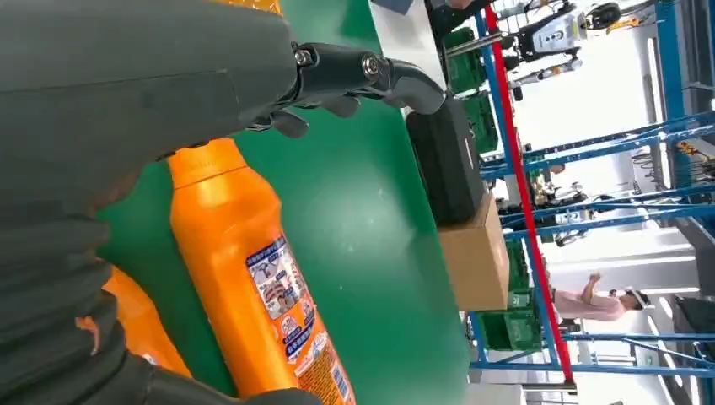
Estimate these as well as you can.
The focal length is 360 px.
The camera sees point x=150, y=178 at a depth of 26 cm.
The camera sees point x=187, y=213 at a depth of 24 cm.
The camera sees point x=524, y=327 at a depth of 263 cm.
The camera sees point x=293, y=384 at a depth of 26 cm.
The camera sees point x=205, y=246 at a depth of 24 cm.
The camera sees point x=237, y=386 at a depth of 26 cm.
